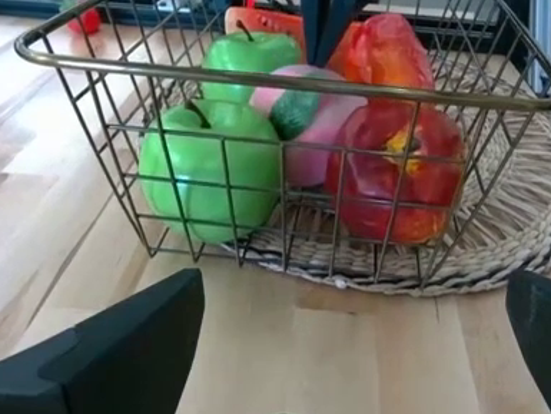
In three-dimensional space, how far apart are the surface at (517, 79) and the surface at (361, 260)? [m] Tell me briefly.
The distance separating the surface at (517, 79) and the surface at (361, 260) is roughly 0.363 m.

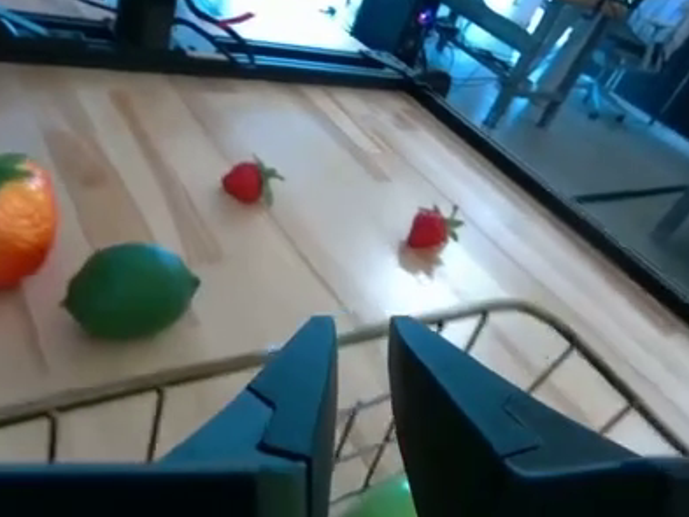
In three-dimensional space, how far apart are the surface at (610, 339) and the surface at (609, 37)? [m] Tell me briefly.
The distance separating the surface at (610, 339) and the surface at (609, 37) is roughly 4.116 m.

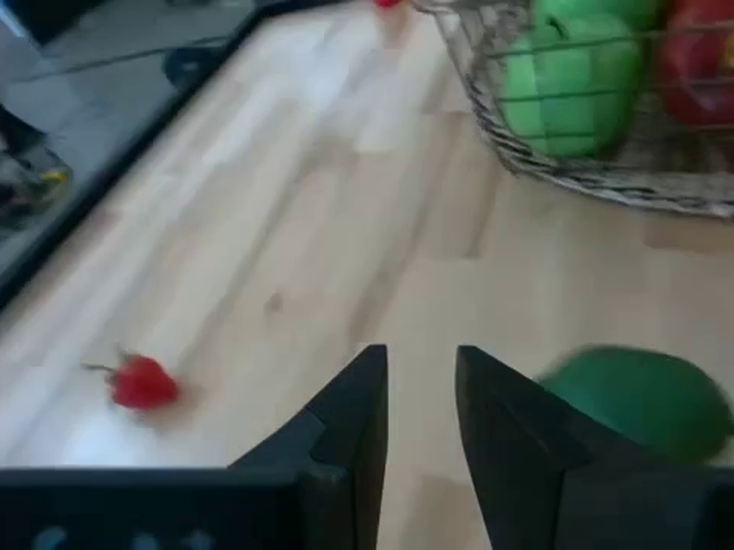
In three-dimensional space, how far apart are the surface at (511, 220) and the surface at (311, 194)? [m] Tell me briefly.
The distance separating the surface at (511, 220) and the surface at (311, 194) is roughly 0.163 m.

